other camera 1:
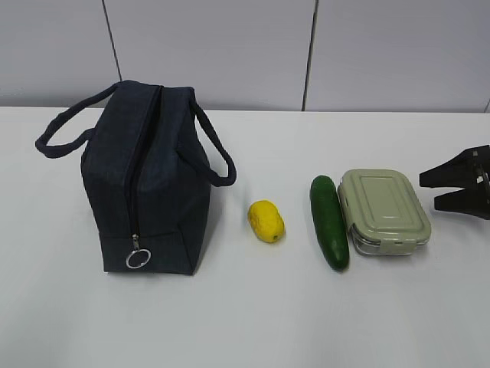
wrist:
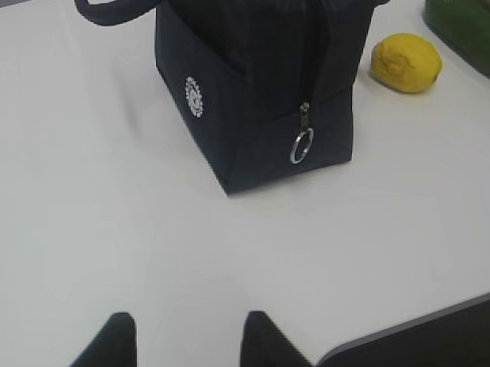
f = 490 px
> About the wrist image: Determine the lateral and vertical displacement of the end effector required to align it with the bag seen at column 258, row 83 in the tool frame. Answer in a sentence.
Adjust 5.4 cm right and 3.4 cm up.
